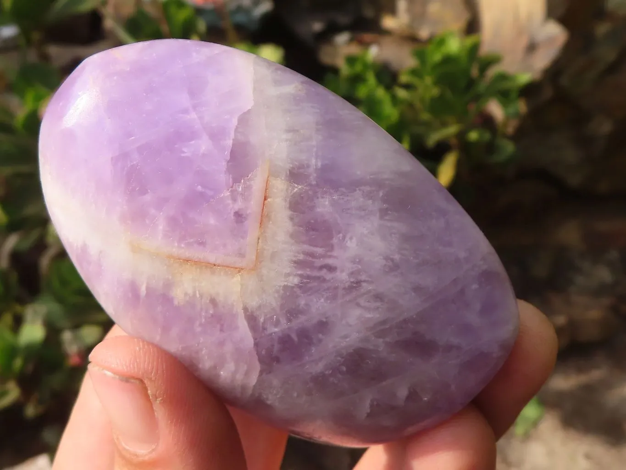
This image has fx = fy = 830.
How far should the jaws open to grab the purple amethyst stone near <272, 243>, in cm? The breadth of the purple amethyst stone near <272, 243> is about 4.3 centimetres.
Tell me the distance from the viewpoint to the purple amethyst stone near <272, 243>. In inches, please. The range from the camera to the purple amethyst stone near <272, 243> is 4.6 inches.
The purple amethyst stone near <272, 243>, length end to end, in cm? At its longest, the purple amethyst stone near <272, 243> measures roughly 7.3 centimetres.
